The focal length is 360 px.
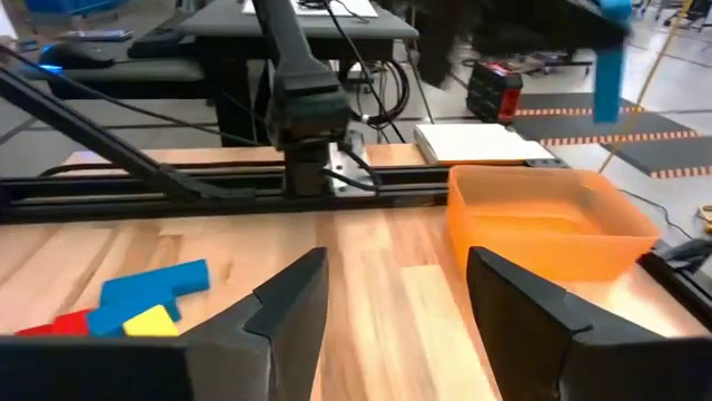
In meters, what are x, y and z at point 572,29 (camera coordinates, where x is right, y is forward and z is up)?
(0.119, 0.202, 0.097)

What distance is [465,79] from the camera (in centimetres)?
342.9

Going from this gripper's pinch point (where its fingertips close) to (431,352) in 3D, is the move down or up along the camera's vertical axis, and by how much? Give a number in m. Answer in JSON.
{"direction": "down", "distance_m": 0.109}

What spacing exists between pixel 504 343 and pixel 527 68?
4634 mm

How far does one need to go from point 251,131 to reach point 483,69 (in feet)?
8.323

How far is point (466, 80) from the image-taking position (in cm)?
340.9

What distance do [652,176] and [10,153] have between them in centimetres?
395.3

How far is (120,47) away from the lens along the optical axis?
0.758 metres

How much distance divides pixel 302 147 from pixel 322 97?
67 millimetres

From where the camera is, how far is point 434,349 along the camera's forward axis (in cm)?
30.6

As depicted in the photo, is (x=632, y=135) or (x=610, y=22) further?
(x=632, y=135)

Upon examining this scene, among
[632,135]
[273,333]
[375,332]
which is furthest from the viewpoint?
[632,135]

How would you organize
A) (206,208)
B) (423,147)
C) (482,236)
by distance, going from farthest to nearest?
(423,147) → (206,208) → (482,236)

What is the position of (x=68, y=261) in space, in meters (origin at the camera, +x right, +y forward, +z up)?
(-0.304, 0.370, -0.062)

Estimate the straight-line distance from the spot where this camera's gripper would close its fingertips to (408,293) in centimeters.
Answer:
25.8

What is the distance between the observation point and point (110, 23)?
392.3 centimetres

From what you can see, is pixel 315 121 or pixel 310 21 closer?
pixel 315 121

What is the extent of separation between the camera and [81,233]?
0.405 metres

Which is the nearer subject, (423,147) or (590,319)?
(590,319)

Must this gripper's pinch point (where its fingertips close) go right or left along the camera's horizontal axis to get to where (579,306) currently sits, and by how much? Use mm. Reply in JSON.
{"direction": "right", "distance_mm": 31}

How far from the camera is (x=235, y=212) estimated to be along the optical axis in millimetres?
441

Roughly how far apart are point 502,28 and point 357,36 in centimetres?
55.2

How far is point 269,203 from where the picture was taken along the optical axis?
1.453ft

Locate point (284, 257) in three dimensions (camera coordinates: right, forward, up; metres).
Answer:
(-0.083, 0.388, -0.060)

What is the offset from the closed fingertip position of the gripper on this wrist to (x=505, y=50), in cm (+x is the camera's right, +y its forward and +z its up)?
(7.4, 10.2, 10.7)

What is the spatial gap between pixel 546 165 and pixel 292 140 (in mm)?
378

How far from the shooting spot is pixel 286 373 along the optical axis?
70mm
